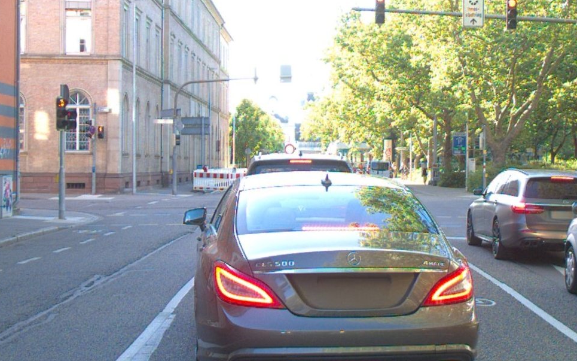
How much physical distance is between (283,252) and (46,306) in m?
5.83

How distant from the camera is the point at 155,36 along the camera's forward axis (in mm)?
53979

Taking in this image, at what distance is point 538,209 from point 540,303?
187 inches

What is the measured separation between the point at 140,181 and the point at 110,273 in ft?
118

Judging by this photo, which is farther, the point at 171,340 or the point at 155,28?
the point at 155,28

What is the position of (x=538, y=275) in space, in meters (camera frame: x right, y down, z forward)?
(3.53, 1.28, 13.52)

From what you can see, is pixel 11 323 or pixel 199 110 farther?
pixel 199 110

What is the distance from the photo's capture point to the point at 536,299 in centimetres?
1114

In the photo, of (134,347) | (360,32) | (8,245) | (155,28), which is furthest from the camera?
(360,32)

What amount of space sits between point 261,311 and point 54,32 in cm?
4092

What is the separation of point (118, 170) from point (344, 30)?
99.0 feet

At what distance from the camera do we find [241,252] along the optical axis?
19.1ft

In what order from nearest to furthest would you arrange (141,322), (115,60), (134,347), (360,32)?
(134,347), (141,322), (115,60), (360,32)

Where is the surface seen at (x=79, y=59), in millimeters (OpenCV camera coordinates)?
(-9486, -5246, 44447)

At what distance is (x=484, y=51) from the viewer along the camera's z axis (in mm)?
53716

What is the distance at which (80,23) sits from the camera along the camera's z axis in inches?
1762

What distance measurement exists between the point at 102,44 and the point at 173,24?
581 inches

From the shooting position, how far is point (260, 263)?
5.58 meters

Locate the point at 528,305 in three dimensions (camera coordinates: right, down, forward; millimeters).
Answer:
(2647, 1312, 10552)

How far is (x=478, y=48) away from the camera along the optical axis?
5428cm

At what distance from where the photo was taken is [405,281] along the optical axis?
5652 mm

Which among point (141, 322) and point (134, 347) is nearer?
point (134, 347)

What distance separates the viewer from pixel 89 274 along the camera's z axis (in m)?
13.9
